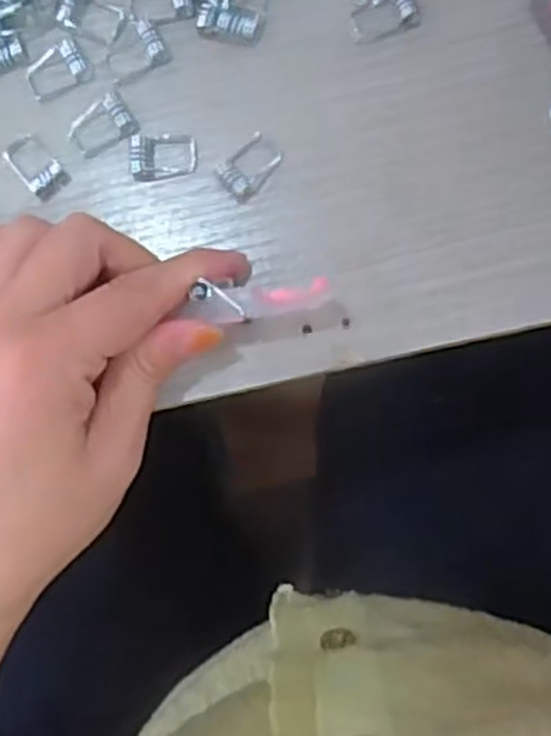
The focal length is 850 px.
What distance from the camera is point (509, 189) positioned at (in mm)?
292

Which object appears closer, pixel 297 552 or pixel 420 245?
pixel 420 245

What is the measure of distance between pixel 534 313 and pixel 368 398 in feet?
0.89

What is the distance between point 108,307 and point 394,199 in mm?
108

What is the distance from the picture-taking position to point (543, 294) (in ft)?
0.96

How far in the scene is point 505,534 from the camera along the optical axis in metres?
0.53

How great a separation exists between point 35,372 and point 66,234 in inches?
2.00

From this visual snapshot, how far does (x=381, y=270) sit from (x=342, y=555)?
297 mm

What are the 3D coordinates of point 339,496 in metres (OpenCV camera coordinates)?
(0.041, 0.083, 0.556)

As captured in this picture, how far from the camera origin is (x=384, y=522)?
55.0 centimetres

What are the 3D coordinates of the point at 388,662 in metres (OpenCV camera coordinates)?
(0.044, 0.115, 0.335)

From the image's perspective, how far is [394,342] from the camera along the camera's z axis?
0.965ft

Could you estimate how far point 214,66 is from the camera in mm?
299

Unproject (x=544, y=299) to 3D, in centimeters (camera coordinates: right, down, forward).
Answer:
(9.0, -2.3, 29.2)

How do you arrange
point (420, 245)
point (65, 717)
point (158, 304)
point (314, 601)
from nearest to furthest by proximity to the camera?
1. point (158, 304)
2. point (420, 245)
3. point (314, 601)
4. point (65, 717)

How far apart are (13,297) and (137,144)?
0.254 feet

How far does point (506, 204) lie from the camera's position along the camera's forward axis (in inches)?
11.50

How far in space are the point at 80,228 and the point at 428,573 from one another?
14.17 inches

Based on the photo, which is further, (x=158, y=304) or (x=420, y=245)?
(x=420, y=245)

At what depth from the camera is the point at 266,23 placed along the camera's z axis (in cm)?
29.8

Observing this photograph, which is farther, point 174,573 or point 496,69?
point 174,573

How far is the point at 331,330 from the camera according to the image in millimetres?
295

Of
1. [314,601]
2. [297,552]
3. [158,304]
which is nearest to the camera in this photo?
[158,304]
